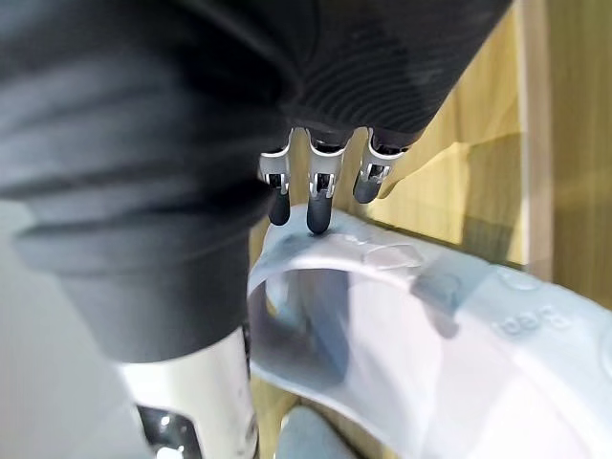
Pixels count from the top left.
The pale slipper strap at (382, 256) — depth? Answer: 5.2 inches
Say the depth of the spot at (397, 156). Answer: 4.3 inches
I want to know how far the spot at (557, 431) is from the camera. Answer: 3.8 inches
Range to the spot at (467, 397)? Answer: 4.4 inches
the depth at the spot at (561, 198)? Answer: 4.6 inches
